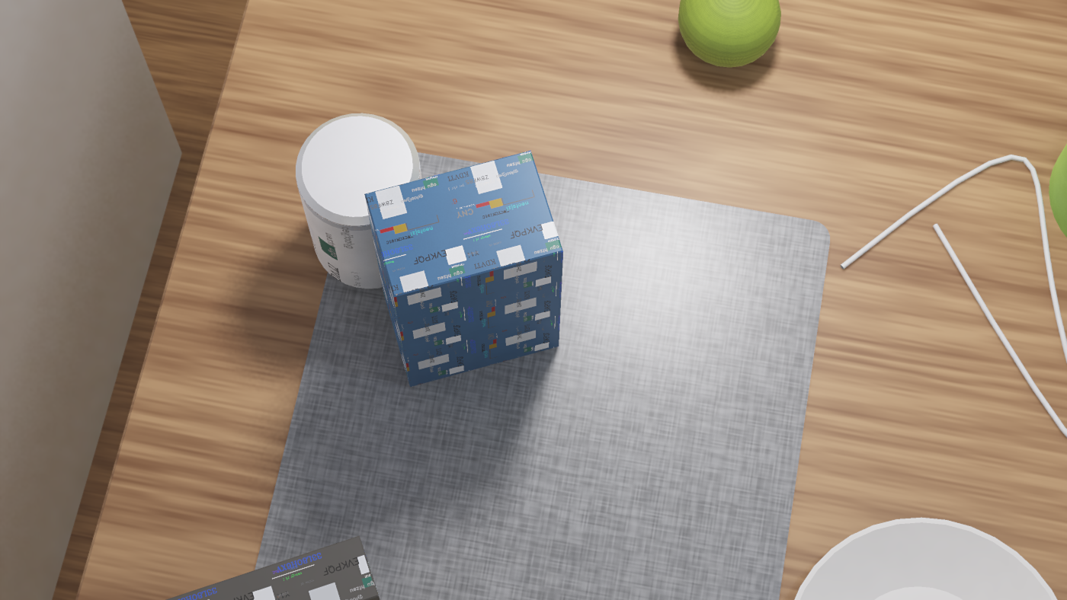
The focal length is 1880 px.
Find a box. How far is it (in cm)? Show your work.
Position in the image: (469, 266)
Edges: (384, 291), (560, 243)
Span in pixels = sqrt((560 - 384)^2 + (291 - 243)^2) = 182 px
Real span: about 10.2 cm
Depth = focal length * real span / span in pixels = 1880 * 10.2 / 182 = 105.4 cm
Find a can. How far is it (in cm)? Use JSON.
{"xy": [342, 185], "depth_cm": 111.3}
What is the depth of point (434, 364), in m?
1.157
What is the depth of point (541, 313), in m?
1.128
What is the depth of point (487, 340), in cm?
114.5
